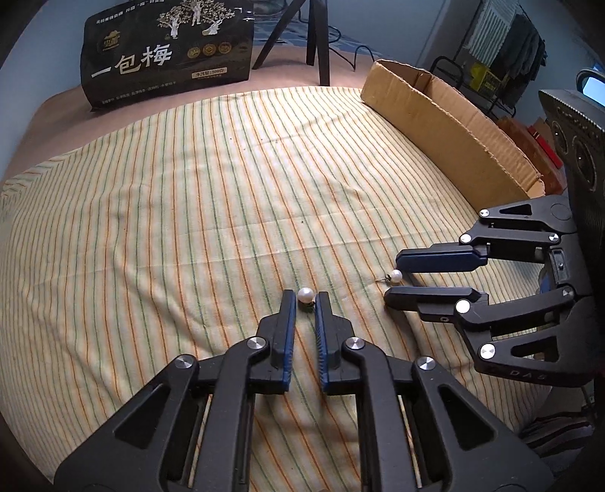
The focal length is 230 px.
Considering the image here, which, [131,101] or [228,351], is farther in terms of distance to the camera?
[131,101]

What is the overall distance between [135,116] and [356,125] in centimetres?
25.4

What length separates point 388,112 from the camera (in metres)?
0.24

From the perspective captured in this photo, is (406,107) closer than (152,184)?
No

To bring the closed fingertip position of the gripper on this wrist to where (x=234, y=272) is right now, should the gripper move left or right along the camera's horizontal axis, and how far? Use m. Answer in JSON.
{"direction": "left", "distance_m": 0.038}

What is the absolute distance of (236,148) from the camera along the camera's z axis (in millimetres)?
178

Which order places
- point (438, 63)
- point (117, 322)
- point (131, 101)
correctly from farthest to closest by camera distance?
point (438, 63) → point (131, 101) → point (117, 322)

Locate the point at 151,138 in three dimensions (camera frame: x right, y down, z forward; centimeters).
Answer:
(-14.2, -9.4, 16.8)

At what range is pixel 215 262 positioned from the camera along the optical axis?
127mm

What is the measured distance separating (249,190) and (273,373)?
0.12 meters

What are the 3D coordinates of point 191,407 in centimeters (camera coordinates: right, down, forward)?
(-3.5, 5.3, 5.3)

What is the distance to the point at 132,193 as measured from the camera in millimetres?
137

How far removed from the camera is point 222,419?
0.147 feet

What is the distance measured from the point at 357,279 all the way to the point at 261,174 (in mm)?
101

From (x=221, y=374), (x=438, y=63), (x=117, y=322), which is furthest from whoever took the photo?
(x=438, y=63)

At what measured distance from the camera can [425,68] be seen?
1556 millimetres

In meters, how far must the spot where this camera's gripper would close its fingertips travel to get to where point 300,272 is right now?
0.02

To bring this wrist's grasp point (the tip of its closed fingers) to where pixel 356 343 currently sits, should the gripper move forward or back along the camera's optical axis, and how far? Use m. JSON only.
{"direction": "back", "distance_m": 0.051}

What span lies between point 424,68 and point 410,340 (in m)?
2.47

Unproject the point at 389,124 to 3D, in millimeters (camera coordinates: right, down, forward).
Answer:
(106, -141, 248)

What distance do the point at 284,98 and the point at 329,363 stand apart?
263 millimetres

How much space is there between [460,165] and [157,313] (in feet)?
0.93

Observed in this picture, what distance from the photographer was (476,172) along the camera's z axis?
0.18 m

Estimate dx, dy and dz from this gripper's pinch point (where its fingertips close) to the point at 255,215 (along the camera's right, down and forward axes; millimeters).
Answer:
(-31, -50, 17)

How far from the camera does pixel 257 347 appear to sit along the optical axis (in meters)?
0.08

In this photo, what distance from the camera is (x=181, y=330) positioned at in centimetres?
10.4

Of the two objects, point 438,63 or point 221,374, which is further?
point 438,63
